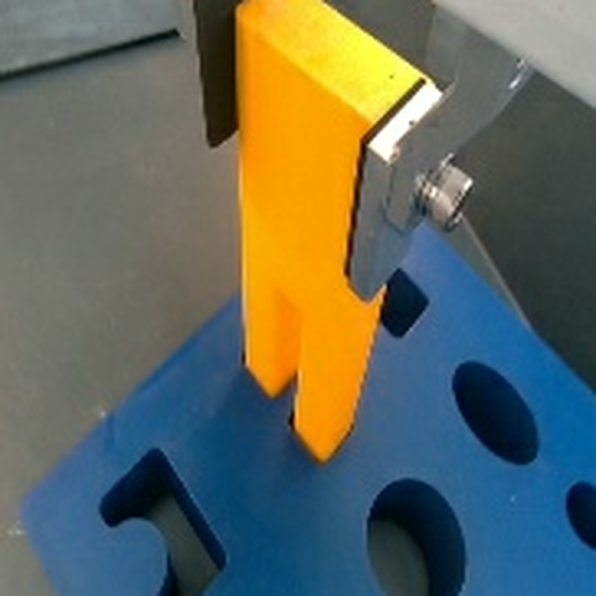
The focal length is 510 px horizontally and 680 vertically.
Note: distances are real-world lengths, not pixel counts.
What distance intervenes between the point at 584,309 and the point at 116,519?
27.3 centimetres

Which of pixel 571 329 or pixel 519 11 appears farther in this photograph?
pixel 571 329

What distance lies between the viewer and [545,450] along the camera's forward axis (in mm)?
246

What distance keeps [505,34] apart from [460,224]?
305mm

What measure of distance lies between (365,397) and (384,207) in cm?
14.0

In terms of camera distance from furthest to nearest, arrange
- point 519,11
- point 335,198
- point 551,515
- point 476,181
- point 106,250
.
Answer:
1. point 476,181
2. point 106,250
3. point 551,515
4. point 335,198
5. point 519,11

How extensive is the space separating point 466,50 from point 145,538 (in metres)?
0.18

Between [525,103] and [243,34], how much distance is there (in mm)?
248

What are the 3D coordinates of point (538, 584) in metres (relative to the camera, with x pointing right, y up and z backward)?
(0.101, -0.090, -0.220)

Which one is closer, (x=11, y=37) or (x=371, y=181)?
(x=371, y=181)

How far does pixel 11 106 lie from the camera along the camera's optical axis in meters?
0.37

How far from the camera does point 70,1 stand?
1.248 feet

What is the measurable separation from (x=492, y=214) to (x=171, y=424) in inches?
9.47

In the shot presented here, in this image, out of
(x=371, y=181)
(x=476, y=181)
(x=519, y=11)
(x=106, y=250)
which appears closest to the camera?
(x=519, y=11)

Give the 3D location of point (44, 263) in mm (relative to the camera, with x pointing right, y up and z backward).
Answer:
(-161, 16, -315)

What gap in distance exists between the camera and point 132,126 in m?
0.37

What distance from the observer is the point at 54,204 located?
33.4cm

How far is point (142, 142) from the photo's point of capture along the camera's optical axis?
1.199 feet

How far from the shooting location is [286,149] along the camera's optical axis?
0.14 m

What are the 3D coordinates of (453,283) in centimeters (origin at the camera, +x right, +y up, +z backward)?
(8.4, 0.6, -28.1)

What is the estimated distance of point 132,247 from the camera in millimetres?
327

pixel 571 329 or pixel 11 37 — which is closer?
pixel 571 329

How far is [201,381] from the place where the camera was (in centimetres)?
24.0
